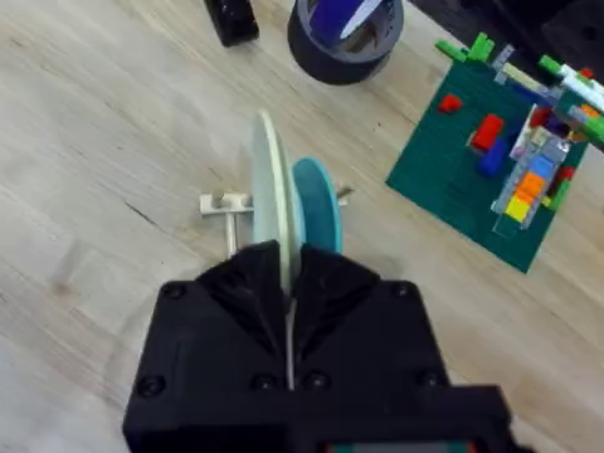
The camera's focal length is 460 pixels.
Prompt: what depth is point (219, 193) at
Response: Depth: 14.3 in.

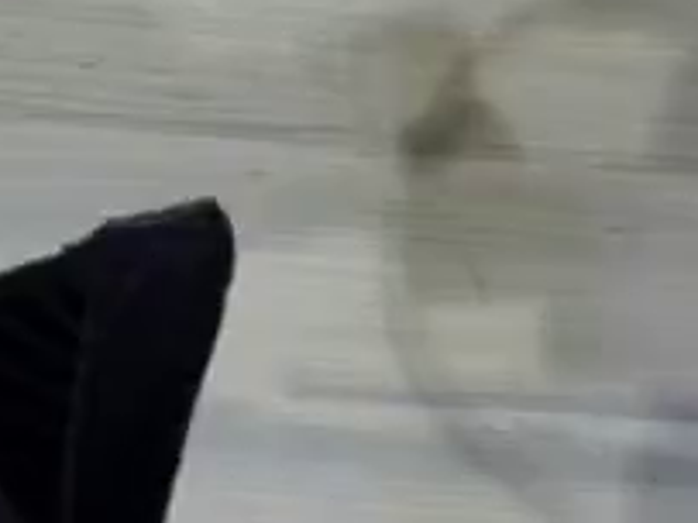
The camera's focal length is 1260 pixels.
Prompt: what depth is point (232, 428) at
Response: Depth: 18.3 in.

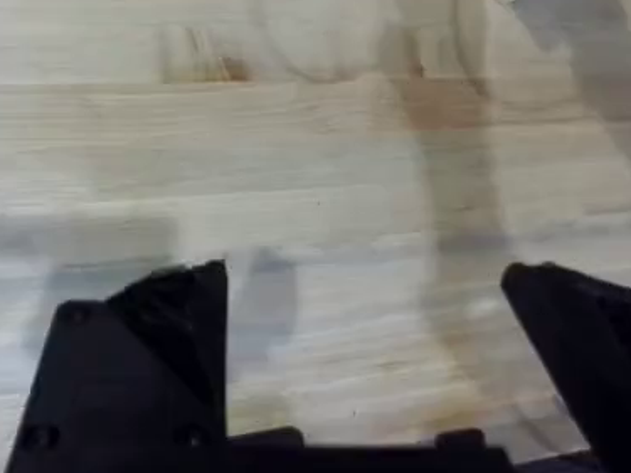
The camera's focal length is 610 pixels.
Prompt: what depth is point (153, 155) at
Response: Depth: 18.5 in.

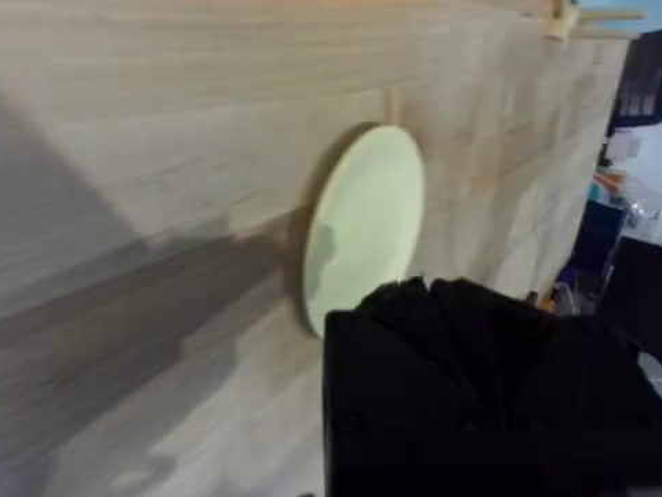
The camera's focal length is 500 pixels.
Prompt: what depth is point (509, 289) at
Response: Depth: 25.7 in.

